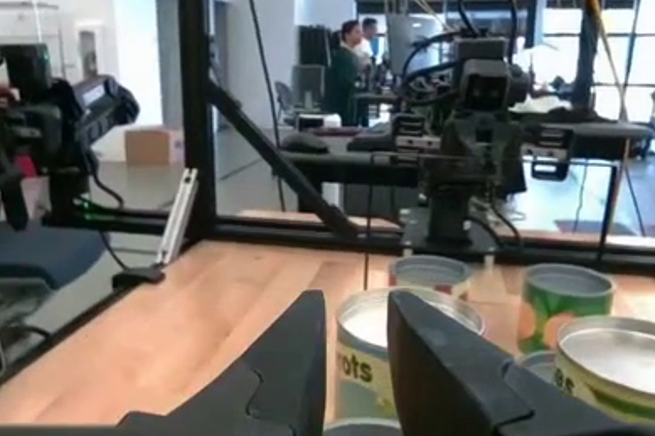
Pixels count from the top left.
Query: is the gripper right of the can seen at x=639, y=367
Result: No.
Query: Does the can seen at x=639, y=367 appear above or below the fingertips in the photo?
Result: Below.
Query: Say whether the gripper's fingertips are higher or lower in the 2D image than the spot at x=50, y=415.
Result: Higher.
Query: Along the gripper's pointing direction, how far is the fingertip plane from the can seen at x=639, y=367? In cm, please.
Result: 9.1 cm.
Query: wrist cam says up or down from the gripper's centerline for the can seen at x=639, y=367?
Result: Down.
